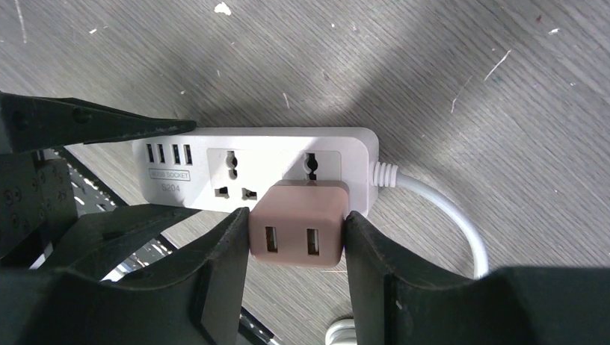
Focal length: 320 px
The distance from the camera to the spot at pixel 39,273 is 3.5 cm.
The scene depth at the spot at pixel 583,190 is 16.8 cm.
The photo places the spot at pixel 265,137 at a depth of 17.7 cm.
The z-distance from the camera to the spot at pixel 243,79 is 20.4 cm.
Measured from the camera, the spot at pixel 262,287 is 27.2 cm away.
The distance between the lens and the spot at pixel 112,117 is 16.4 cm.
